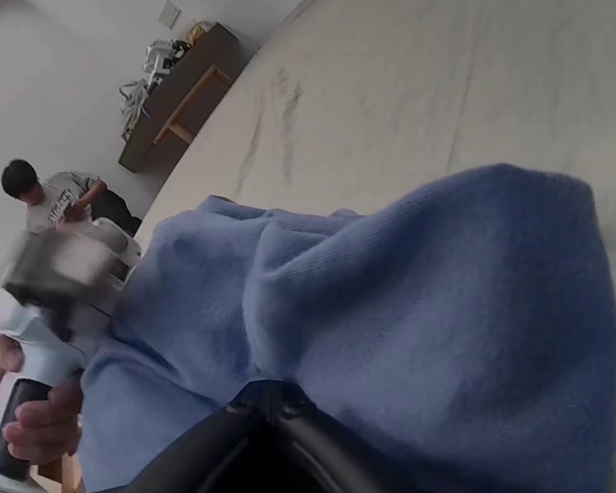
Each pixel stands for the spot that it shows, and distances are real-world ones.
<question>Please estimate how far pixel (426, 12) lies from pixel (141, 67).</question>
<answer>~2.281 m</answer>
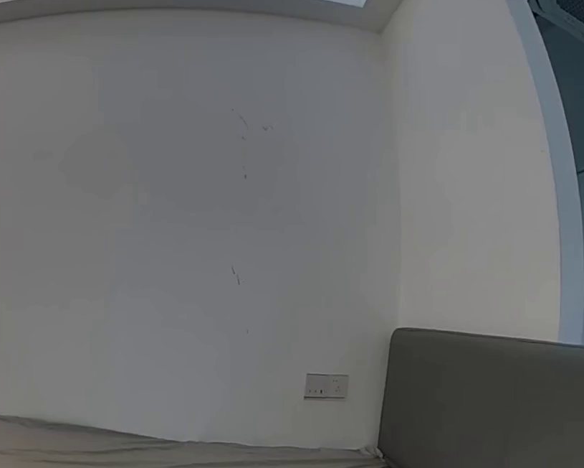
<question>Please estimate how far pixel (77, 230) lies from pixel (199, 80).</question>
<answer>~0.808 m</answer>
